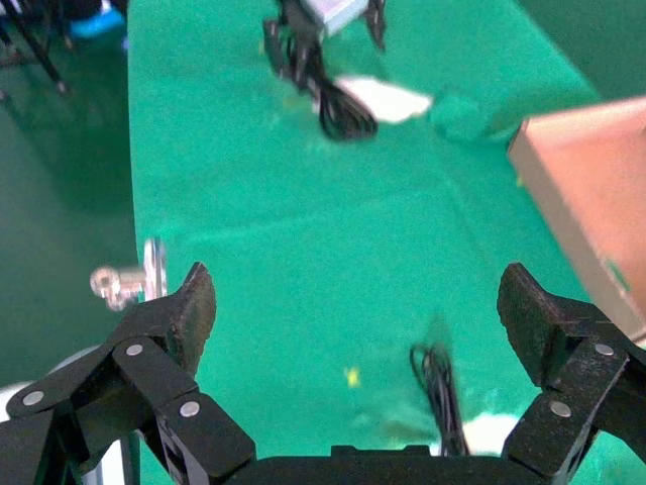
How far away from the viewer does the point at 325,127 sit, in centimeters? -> 52.1 cm
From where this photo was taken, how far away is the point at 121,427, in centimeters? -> 9.9 cm
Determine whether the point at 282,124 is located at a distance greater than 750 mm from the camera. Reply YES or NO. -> NO
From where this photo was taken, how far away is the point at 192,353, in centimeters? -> 12.0 cm
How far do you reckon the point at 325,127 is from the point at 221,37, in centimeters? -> 23.5 cm
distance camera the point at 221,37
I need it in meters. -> 0.623 m
